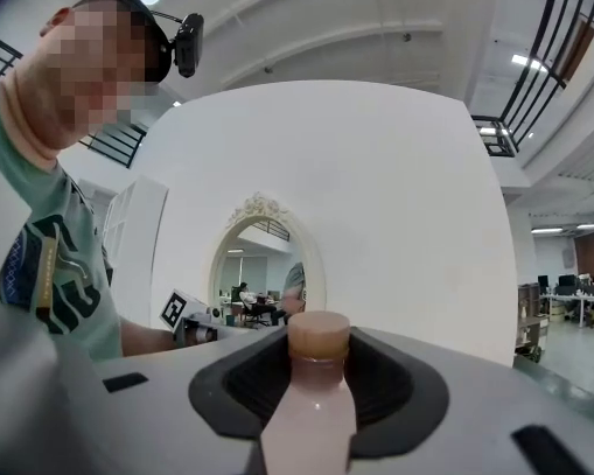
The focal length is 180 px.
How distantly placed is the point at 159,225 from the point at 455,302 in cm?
174.3

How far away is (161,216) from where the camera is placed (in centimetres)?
120.9

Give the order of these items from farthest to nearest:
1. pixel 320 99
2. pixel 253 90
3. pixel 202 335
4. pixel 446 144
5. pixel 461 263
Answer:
pixel 253 90 → pixel 320 99 → pixel 446 144 → pixel 461 263 → pixel 202 335

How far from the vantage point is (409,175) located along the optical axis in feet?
1.701

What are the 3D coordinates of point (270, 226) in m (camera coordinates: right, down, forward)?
(-0.109, -0.043, 0.717)

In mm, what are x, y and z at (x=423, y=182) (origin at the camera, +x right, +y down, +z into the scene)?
(420, -190, 494)

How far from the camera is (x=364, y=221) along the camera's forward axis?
1.796ft

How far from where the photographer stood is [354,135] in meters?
0.641

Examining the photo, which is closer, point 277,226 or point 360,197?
point 360,197

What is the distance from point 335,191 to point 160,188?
1.365 meters

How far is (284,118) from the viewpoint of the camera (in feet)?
2.758

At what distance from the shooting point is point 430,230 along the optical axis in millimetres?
455

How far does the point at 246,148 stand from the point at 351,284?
85.0 cm

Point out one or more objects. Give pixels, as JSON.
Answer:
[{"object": "small bottle", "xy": [308, 421]}]

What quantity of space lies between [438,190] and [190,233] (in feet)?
3.826

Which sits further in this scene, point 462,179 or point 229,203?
point 229,203

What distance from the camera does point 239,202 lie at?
0.801 m

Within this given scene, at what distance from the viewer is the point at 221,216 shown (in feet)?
2.750
